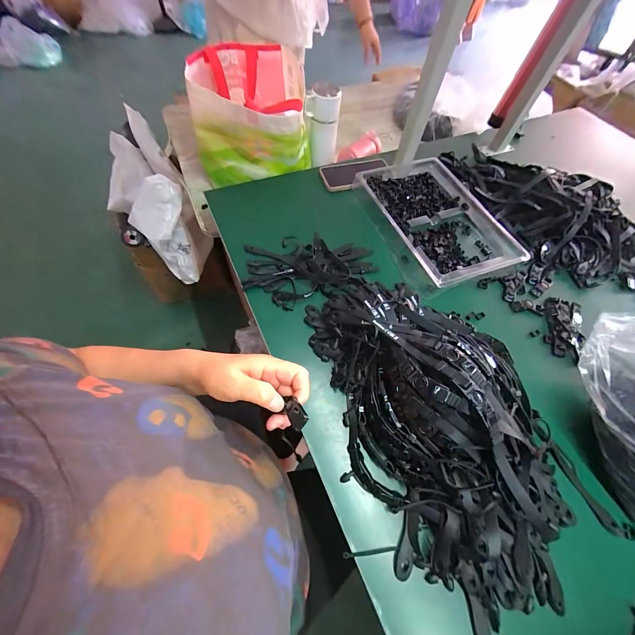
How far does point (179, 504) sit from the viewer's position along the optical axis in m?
0.225

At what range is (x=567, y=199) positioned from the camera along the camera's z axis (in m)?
0.637

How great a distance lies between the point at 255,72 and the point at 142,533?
0.931 meters

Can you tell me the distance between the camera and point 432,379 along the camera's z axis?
1.053 feet

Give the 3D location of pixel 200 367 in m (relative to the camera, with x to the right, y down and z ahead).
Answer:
(-0.136, 0.058, 0.335)

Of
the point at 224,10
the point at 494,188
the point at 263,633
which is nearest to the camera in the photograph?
the point at 263,633

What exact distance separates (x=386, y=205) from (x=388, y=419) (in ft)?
1.456

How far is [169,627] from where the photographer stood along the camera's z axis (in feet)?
0.530

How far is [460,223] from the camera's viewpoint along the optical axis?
63.3cm

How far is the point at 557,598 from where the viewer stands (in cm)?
33.0

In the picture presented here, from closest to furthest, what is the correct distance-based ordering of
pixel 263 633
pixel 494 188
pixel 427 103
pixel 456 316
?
pixel 263 633, pixel 456 316, pixel 427 103, pixel 494 188

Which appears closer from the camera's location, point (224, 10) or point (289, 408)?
point (289, 408)

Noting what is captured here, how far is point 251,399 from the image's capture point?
1.000 feet

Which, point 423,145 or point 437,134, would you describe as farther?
point 437,134

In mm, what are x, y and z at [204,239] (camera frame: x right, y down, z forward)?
(-427, -295, 1097)

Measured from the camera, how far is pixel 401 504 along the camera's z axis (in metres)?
0.349

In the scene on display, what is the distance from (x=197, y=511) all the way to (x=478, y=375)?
300 mm

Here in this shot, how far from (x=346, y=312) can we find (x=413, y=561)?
12.41 inches

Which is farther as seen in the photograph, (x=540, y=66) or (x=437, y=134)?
(x=437, y=134)

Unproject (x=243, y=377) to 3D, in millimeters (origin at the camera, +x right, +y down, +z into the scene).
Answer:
(-79, 65, 312)

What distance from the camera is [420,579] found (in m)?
0.710

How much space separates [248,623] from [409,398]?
0.784 feet

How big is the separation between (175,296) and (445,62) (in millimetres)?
1324
